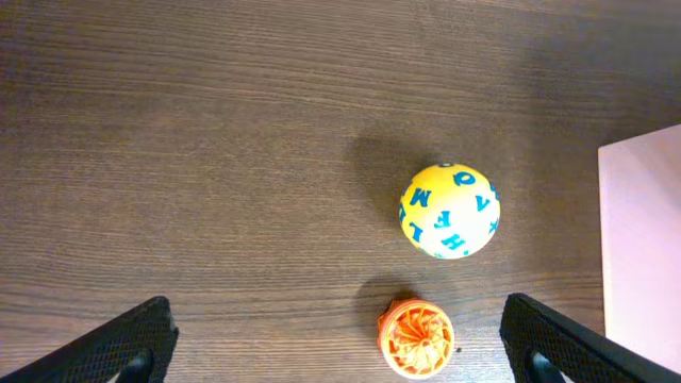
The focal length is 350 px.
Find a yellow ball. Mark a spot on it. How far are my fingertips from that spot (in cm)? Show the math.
Where the fingertips would meet: at (338, 314), depth ≈ 9.5 cm
Yellow ball: at (450, 207), depth ≈ 21.1 cm
Ahead = object depth − fingertip depth = 21.1 − 9.5 = 11.6 cm
Right of the fingertips ≈ 6.7 cm
Down from the fingertips ≈ -2.4 cm
Straight-line distance = √(ahead² + right² + down²) = √(11.6² + 6.7² + (-2.4)²) = 13.6 cm
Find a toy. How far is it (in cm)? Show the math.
Position in the image: (415, 325)
Edge pixels: (378, 338), (453, 338)
Size in the image = 453 − 378 = 75 px
Physical size ≈ 5.3 cm
Depth = focal length × physical size ÷ size in the image = 350 × 5.3 ÷ 75 = 24.7 cm
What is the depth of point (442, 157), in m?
0.28
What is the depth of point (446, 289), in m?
0.27
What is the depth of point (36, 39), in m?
0.25
